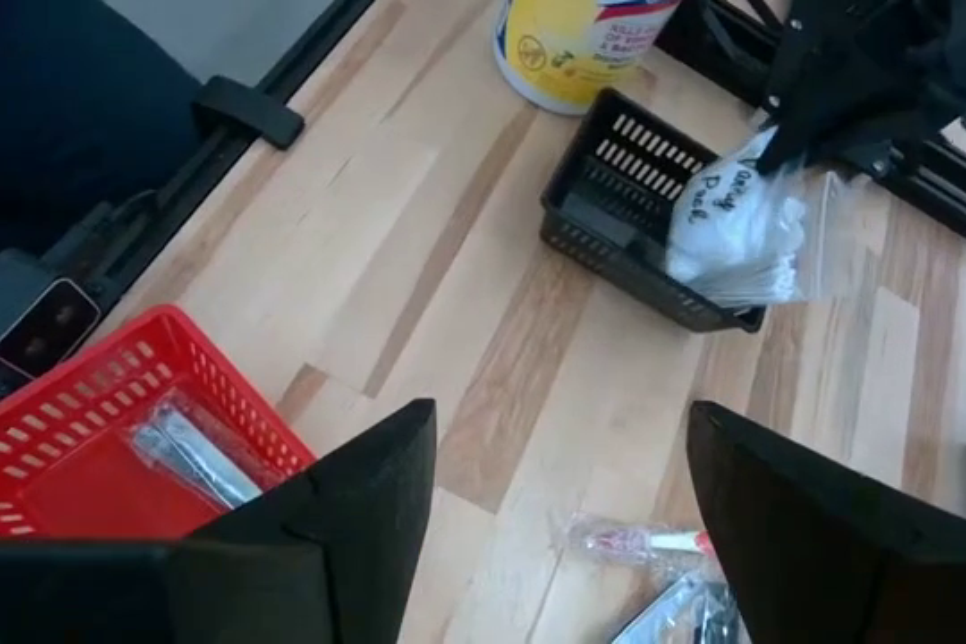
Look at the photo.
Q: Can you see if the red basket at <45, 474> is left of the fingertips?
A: yes
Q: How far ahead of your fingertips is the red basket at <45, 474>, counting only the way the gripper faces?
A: 0.126 meters
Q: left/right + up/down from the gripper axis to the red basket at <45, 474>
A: left by 0.223 meters, down by 0.102 meters
